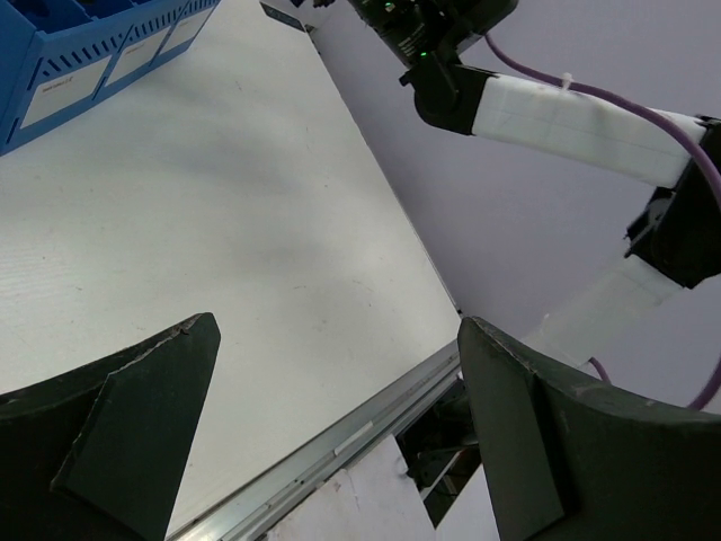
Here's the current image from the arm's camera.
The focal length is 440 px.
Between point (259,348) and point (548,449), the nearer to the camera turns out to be point (548,449).
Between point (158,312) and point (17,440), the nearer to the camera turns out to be point (17,440).
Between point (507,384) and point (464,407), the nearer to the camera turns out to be point (507,384).
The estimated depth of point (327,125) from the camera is 764 millimetres.
